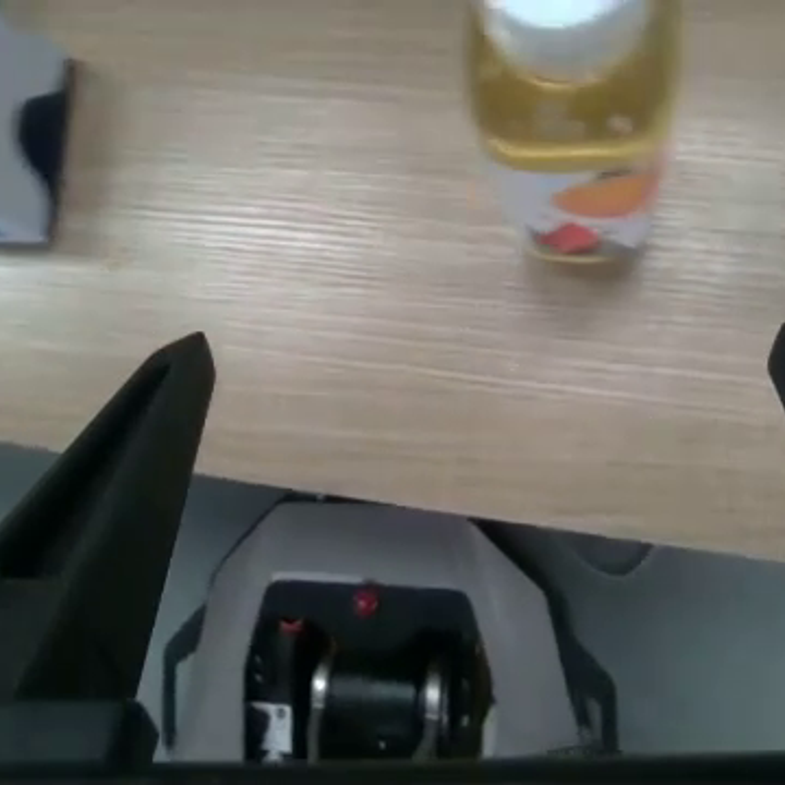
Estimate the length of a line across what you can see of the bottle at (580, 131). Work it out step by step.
Physical size ≈ 5.3 cm
Edge pixels: (478, 131), (668, 131)
Apparent size = 668 − 478 = 190 px
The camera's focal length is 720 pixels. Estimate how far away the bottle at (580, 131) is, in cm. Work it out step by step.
Depth = focal length × physical size / apparent size = 720 × 5.3 / 190 = 20.1 cm
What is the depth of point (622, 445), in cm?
32.4
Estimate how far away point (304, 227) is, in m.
0.370
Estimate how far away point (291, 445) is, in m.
0.360
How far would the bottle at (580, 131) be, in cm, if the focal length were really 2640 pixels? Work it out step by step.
Depth = focal length × physical size / apparent size = 2640 × 5.3 / 190 = 73.6 cm
